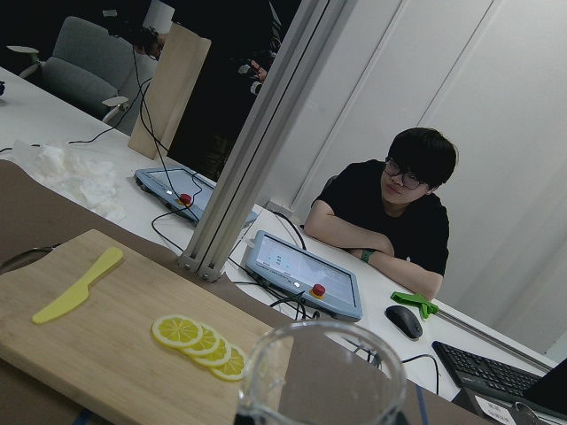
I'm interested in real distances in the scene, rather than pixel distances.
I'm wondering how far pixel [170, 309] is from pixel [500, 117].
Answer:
They're about 2.31 m apart.
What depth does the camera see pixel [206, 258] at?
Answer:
Maybe 0.63 m.
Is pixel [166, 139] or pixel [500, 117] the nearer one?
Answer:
Going with pixel [166, 139].
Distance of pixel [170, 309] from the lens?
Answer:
Roughly 0.52 m from the viewpoint.
